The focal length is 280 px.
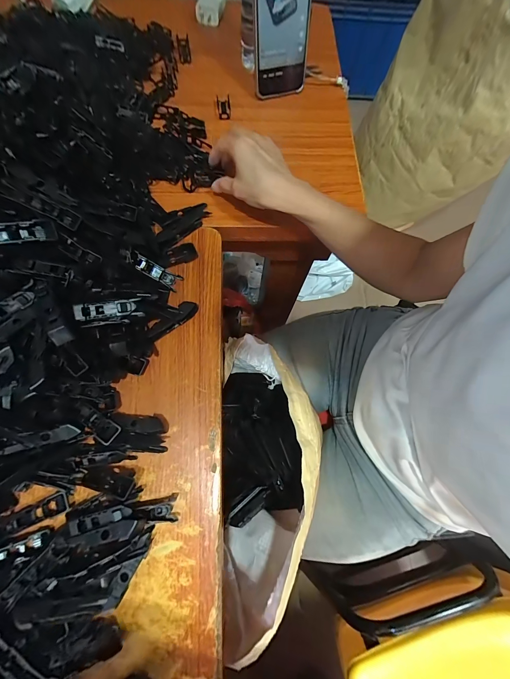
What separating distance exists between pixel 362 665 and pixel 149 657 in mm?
332

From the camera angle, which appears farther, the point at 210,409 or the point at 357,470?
the point at 357,470

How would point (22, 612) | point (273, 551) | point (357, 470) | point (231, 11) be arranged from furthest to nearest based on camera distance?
1. point (231, 11)
2. point (357, 470)
3. point (273, 551)
4. point (22, 612)

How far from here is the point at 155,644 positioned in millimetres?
244

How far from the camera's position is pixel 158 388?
306 mm

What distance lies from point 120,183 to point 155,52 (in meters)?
0.271

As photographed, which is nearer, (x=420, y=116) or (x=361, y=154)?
(x=420, y=116)

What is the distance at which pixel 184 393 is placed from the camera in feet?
1.003

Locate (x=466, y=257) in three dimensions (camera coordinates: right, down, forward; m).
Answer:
(0.196, -0.076, 0.259)

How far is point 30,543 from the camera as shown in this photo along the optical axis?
26.0cm

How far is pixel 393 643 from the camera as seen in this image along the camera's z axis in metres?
0.402

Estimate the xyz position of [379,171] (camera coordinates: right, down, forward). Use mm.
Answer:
(341, -460, 767)

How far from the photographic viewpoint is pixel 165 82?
434mm

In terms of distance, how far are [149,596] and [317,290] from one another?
34.82 inches

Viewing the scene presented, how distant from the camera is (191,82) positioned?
446mm

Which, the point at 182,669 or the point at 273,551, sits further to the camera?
the point at 273,551

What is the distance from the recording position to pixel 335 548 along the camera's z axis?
380mm

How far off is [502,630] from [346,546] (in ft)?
0.843

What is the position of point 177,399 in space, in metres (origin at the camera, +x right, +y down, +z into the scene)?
(-0.084, 0.066, 0.303)

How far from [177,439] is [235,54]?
615 mm

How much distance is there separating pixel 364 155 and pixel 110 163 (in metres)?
0.729

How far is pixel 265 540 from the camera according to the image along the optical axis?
352 mm

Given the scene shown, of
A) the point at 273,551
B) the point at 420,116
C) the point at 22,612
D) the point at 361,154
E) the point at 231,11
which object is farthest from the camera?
the point at 361,154
